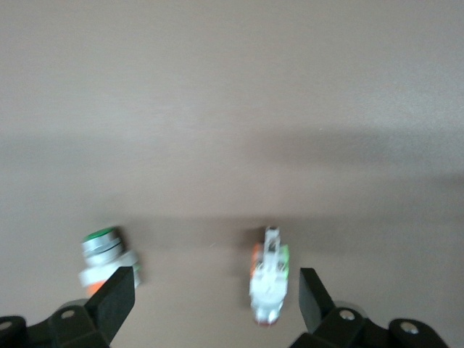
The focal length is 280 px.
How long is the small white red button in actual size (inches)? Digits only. 3.4
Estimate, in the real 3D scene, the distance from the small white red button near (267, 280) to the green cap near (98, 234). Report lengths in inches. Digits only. 6.4
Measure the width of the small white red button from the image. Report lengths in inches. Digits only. 1.3
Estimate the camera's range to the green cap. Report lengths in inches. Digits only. 10.4
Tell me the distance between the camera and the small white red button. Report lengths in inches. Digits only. 9.3
